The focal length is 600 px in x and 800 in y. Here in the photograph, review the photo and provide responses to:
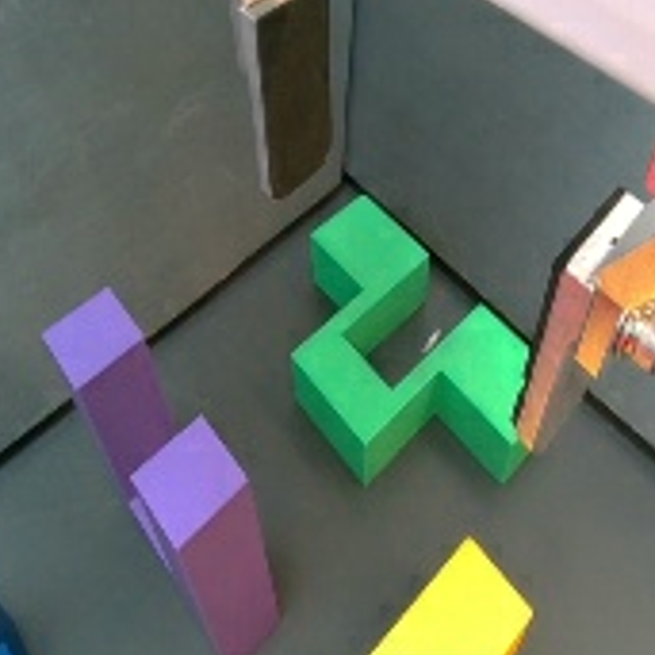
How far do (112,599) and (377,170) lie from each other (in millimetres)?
266

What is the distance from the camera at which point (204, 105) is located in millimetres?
394

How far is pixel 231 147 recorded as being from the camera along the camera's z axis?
401mm

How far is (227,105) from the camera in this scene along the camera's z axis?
401 mm

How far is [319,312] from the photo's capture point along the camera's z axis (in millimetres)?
386

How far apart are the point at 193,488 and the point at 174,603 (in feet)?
0.348

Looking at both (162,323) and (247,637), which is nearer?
(247,637)

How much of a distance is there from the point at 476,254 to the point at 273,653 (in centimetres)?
21.8

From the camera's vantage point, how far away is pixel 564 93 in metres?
0.351

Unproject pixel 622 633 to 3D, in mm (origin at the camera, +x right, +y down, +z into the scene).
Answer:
(142, 110, 271)

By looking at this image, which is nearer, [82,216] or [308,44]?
[308,44]

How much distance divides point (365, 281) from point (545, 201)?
11.3 cm

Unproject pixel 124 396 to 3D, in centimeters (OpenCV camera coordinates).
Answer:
(-8.3, 2.2, 25.2)

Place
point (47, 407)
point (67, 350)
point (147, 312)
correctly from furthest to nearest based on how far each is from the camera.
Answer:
point (147, 312) → point (47, 407) → point (67, 350)

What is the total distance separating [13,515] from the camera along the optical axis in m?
0.321

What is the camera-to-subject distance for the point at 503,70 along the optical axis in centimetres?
37.5

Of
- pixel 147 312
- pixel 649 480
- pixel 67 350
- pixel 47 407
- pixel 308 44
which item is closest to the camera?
pixel 308 44

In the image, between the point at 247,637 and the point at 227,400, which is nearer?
the point at 247,637

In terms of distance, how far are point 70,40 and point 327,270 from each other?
17.4 cm

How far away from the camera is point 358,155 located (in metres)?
0.438

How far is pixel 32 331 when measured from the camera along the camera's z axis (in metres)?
0.342

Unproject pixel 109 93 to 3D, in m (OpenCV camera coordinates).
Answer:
(-0.126, -0.101, 0.365)

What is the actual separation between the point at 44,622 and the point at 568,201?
328 millimetres
